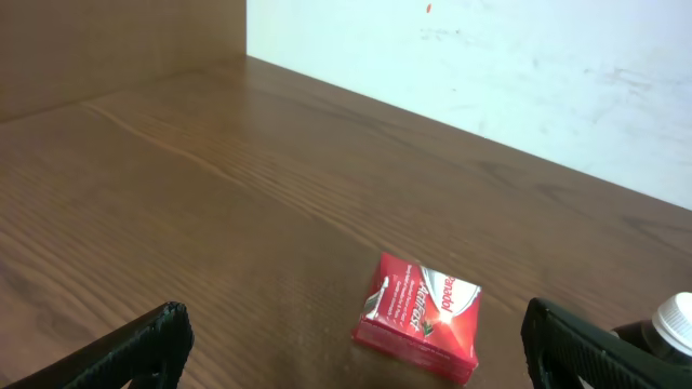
> Suppose the image is mirrored across its horizontal midline. Is the white cap seen at x=671, y=319 then right or left of centre?
right
> If the hand sits mid-frame, which side of it, right or left, has less room to spare because of the white cap seen at x=671, y=319?
right
